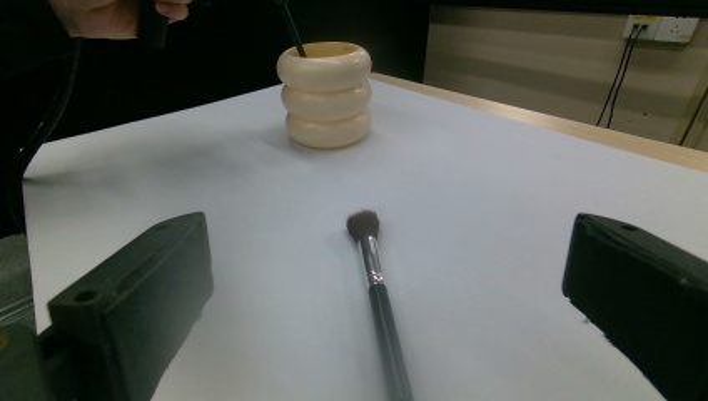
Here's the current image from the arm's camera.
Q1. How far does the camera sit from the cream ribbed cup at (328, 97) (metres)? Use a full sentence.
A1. The distance from the camera to the cream ribbed cup at (328, 97) is 0.374m.

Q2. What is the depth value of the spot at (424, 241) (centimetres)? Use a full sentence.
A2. The estimated depth of the spot at (424, 241) from the camera is 27.3cm.

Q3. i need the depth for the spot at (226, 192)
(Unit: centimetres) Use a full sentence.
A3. From the lens, the spot at (226, 192) is about 34.5cm away.

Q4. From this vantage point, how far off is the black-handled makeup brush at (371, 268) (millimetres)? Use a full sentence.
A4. From where the picture was taken, the black-handled makeup brush at (371, 268) is about 239mm away.

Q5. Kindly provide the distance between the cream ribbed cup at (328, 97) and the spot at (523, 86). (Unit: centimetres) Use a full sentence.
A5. distance from the cream ribbed cup at (328, 97) to the spot at (523, 86) is roughly 133.0cm

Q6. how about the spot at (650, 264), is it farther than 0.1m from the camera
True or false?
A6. False.

